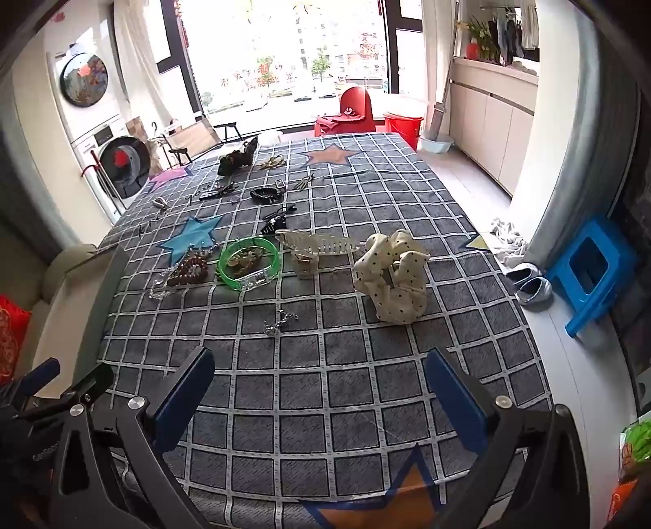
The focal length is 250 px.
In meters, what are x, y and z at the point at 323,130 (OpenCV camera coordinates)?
(0.037, -1.037, 1.544)

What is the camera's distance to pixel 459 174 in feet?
4.856

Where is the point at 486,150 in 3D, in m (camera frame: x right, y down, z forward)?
(1.178, -0.897, 1.291)

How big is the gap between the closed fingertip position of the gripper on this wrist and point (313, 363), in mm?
98

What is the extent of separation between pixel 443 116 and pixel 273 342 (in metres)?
2.235

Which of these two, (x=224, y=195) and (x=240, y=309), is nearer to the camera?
(x=240, y=309)

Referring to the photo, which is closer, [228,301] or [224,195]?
[228,301]

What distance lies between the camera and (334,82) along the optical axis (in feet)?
5.442

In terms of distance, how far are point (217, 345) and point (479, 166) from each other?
2147 millimetres

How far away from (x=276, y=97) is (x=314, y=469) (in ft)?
7.796

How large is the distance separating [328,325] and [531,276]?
105.5cm

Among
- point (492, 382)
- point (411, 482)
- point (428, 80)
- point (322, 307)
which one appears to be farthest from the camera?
point (428, 80)

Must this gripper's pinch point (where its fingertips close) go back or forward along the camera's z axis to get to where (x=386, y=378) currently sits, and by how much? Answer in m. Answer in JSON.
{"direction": "forward", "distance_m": 0.071}

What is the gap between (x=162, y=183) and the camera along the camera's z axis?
0.591m

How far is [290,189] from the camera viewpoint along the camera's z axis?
1.394ft

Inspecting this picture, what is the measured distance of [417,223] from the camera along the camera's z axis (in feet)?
1.072

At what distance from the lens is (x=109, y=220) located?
3.539ft

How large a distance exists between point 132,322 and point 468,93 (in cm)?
220.5

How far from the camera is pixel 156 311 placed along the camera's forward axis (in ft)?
0.917

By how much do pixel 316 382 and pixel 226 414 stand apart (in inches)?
3.50

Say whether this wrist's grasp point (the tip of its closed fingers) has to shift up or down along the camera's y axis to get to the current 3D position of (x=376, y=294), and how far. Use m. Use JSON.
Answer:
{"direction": "up", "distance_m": 0.021}

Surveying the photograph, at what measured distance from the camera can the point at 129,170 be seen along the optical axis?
139.0 cm

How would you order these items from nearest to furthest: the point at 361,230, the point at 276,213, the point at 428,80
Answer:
the point at 361,230 < the point at 276,213 < the point at 428,80

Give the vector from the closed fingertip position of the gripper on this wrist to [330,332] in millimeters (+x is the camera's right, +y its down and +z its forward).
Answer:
(10, 16, 108)

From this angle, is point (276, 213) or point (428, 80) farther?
point (428, 80)

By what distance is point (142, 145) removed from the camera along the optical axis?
54.11 inches

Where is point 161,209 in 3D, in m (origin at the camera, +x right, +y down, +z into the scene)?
(-0.355, -0.155, 0.470)
